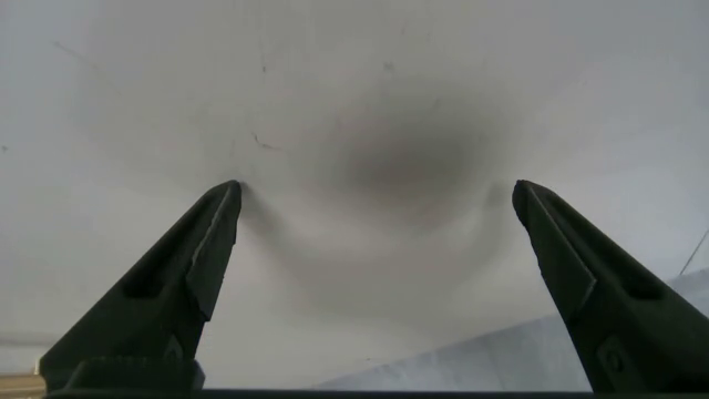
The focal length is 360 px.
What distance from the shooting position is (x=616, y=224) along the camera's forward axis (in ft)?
0.659
